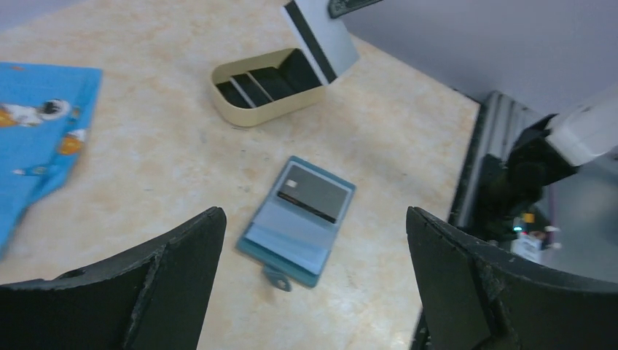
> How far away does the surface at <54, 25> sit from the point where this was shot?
48.7 cm.
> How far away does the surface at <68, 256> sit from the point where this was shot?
32.2 cm.
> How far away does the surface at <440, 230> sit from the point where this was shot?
11.1 cm.
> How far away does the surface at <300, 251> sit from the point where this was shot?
36.9 cm.
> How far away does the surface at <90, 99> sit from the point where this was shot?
42.8 cm.
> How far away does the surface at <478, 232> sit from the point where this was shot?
46.0 cm.
